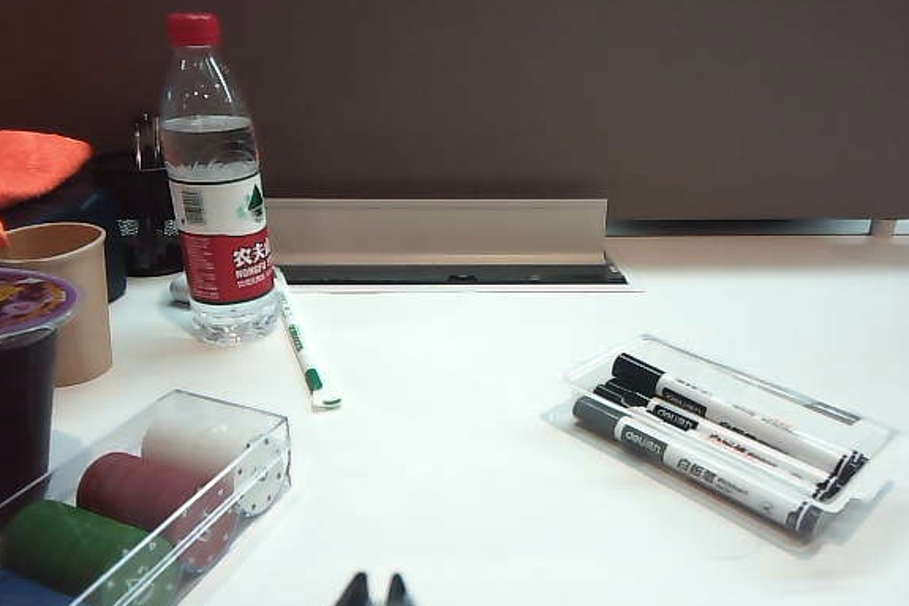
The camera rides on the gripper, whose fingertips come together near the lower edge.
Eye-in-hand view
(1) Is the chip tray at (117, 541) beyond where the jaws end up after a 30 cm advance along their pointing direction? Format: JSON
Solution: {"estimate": false}
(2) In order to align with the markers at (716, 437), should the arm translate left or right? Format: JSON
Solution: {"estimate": "right"}
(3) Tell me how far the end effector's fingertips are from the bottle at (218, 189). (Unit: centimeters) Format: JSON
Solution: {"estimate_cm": 43.0}
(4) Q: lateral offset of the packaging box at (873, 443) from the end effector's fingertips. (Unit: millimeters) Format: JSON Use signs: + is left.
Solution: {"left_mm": -232}
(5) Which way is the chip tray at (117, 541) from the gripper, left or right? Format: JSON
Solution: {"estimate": "left"}
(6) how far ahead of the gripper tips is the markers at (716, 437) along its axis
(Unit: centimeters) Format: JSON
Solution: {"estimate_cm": 25.2}
